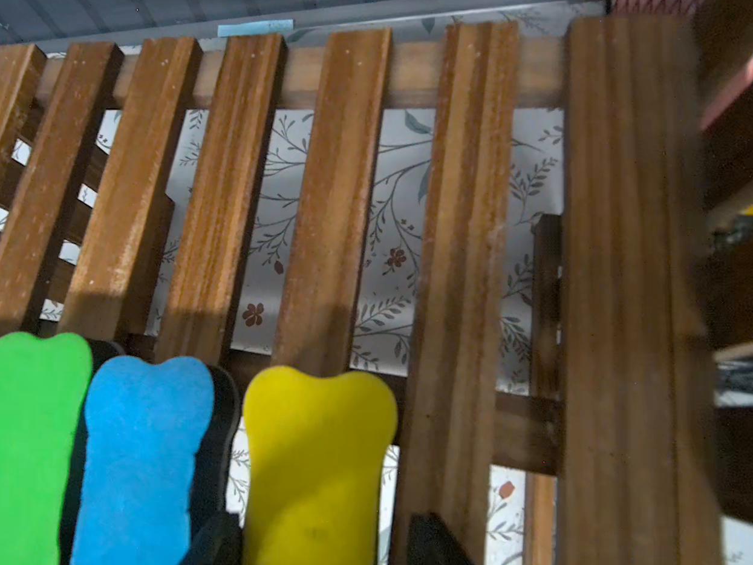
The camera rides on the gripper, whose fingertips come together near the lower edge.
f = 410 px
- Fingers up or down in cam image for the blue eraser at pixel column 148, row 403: Up.
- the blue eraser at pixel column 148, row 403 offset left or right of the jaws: Left 2 inches.
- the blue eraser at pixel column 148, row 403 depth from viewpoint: 4 inches.
